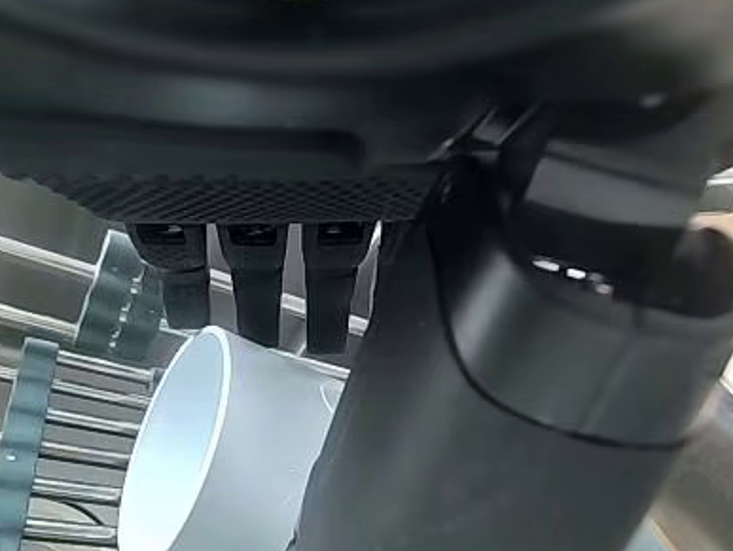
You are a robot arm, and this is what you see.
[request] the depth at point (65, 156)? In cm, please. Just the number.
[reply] 6.1
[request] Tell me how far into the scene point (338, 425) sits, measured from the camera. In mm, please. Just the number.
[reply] 82
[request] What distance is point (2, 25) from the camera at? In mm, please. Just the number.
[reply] 46
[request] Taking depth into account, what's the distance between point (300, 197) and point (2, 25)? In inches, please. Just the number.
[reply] 1.6
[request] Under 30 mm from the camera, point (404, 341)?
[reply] nope
